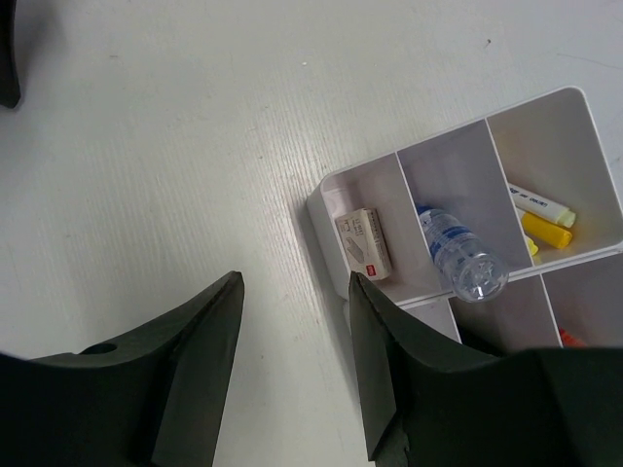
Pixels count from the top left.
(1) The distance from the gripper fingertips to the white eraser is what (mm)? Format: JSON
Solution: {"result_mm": 152}
